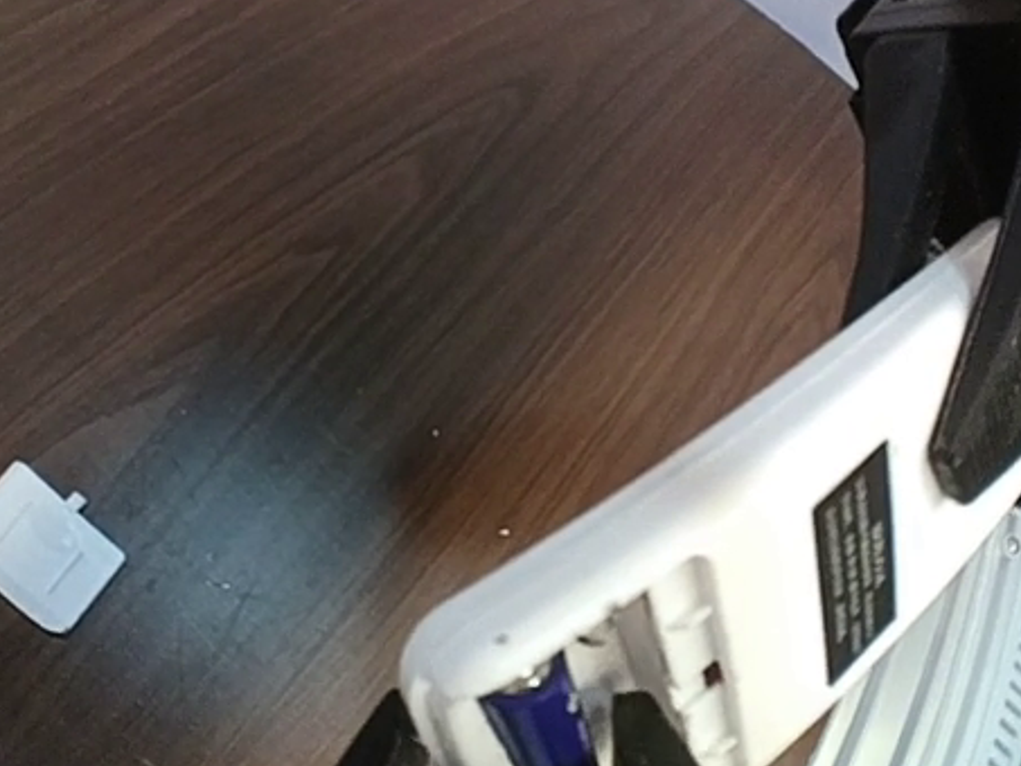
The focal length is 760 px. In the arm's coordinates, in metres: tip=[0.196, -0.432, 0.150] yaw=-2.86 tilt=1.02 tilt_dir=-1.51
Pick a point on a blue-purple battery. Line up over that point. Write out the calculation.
Blue-purple battery: pixel (539, 724)
Where the gripper would land: (518, 723)
Error right in the picture ≈ -0.007 m (measured parallel to the ground, though from here the point appears right of the landing spot)
Error up in the picture ≈ -0.001 m
Picture right, in the arm's axes = (cos(yaw), sin(yaw)) = (cos(-2.86), sin(-2.86)) = (-0.961, -0.278)
Picture up, in the arm's axes = (-sin(yaw), cos(yaw)) = (0.278, -0.961)
Move = error right × picture right + error up × picture up = -0.007 × (-0.961, -0.278) + (-0.001) × (0.278, -0.961) = (0.006, 0.003) m
Target = tip + move = (0.196, -0.432) + (0.006, 0.003) = (0.202, -0.429) m
Length of the move = √(0.006² + 0.003²) = 0.007 m
Lined up already (within 0.02 m)? 0.007 < 0.02, so yes
